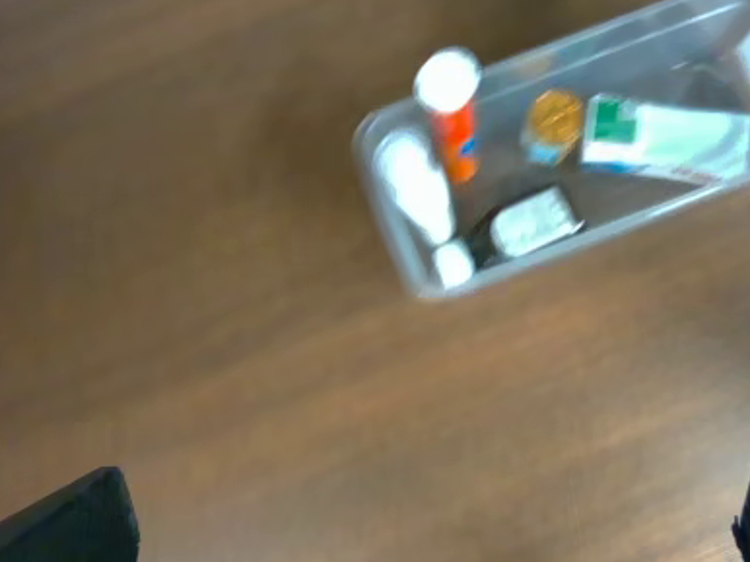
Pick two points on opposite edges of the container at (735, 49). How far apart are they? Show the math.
Actual span ≈ 13.4 cm
Edge pixels: (575, 35), (648, 223)
Span in the image = √((648 − 575)² + (223 − 35)²) = 202 px
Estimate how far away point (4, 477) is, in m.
0.485
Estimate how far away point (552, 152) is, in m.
0.483
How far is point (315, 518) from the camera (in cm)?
46.9
